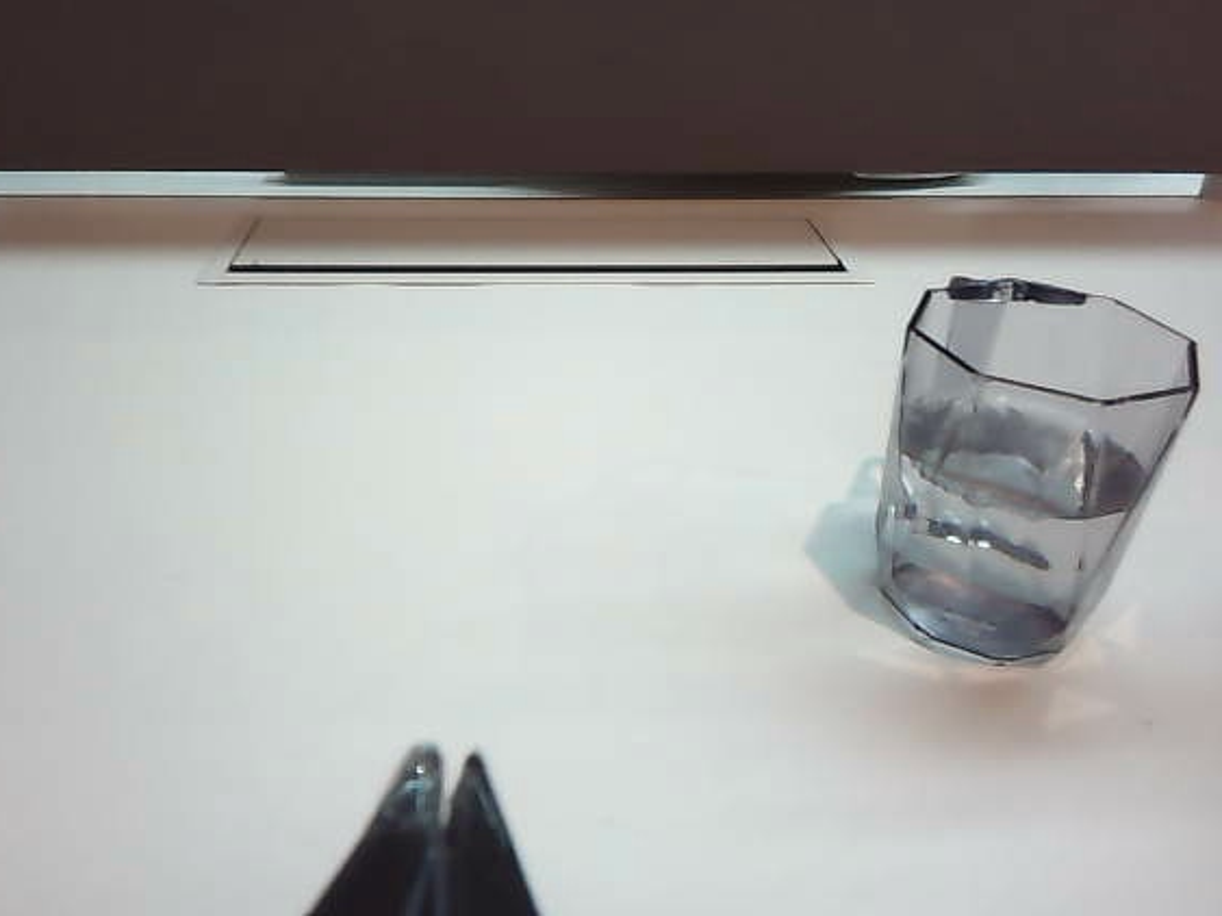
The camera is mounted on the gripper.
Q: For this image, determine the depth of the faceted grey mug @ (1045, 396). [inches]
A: The faceted grey mug @ (1045, 396) sits about 10.4 in away.
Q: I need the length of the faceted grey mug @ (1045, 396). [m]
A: About 0.123 m.
